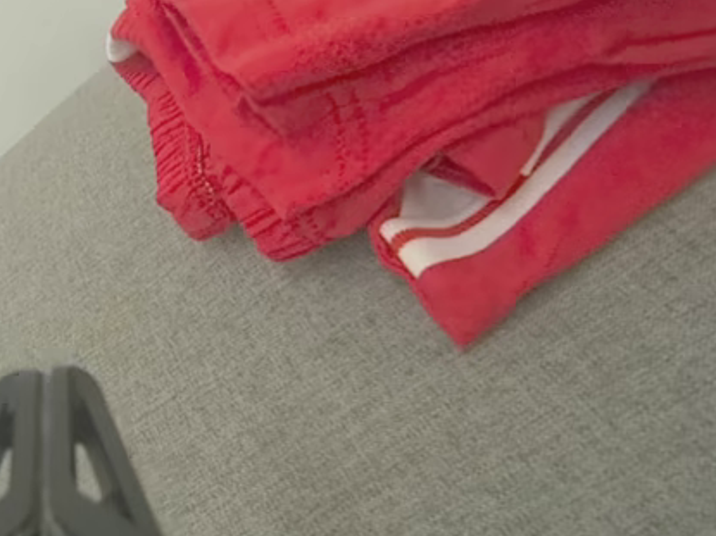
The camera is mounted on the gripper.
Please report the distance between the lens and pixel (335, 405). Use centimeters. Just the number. 21.9
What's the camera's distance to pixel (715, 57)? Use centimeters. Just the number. 21.0
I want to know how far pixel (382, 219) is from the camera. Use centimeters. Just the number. 22.2
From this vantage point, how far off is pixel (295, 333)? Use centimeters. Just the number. 24.2
